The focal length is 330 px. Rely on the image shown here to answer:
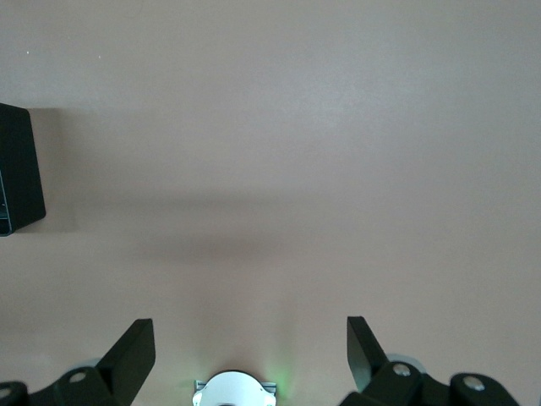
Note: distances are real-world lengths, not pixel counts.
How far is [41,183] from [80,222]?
0.11 metres

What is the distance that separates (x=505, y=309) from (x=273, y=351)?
495mm

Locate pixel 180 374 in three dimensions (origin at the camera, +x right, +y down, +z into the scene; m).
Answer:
(-0.211, 0.388, 0.742)

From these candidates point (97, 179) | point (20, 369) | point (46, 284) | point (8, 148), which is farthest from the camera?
point (20, 369)

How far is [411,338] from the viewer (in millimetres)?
696

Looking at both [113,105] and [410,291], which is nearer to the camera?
[113,105]

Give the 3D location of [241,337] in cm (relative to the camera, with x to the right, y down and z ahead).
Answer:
(-6.9, 29.1, 71.6)

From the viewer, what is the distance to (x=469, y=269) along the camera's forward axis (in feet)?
2.17

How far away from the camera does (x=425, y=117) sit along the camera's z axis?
60.8cm

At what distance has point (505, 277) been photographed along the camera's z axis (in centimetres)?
66.0

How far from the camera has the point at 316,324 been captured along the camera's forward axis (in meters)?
0.70

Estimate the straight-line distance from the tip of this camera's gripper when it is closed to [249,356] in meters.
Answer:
0.63

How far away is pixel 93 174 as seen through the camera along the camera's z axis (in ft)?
2.16

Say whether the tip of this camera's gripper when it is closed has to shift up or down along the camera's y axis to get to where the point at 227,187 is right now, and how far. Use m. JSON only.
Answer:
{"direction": "up", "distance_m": 0.093}

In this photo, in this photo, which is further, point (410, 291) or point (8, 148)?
point (410, 291)

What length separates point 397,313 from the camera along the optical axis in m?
0.69

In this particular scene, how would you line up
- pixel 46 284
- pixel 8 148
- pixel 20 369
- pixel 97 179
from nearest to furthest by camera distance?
pixel 8 148, pixel 97 179, pixel 46 284, pixel 20 369

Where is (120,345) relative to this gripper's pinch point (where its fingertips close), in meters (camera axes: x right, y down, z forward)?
(-0.049, -0.004, -0.036)

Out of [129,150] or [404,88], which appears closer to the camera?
[404,88]

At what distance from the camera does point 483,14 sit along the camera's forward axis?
56.9cm

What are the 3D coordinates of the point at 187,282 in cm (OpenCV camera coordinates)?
(-18.2, 16.8, 69.7)

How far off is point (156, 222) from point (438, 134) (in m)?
0.58

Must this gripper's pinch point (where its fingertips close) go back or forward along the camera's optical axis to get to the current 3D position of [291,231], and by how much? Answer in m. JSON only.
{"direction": "forward", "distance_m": 0.499}

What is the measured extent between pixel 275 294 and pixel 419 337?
1.058 ft

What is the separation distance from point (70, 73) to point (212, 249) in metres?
0.44

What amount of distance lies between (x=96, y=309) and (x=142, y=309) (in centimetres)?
10.5

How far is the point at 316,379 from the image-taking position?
72.8 cm
